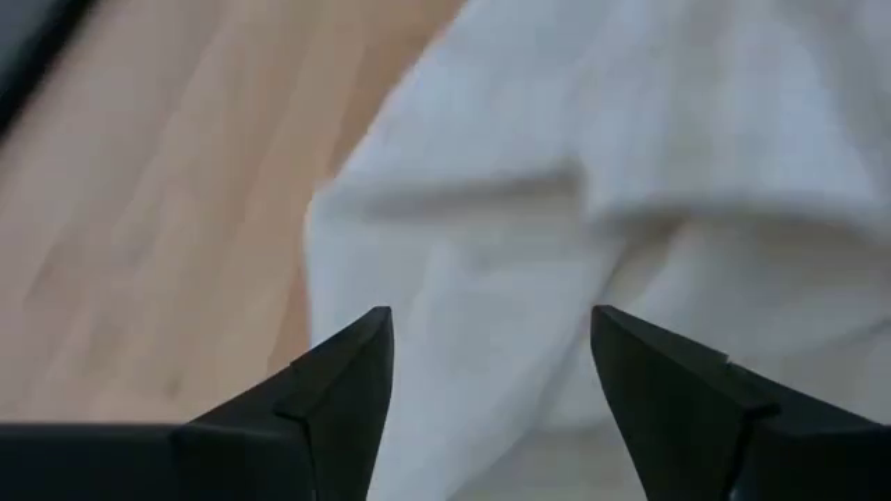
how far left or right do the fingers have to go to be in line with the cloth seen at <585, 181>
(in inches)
2.3 in to the right
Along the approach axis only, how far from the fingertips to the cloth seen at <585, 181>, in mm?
Approx. 129 mm
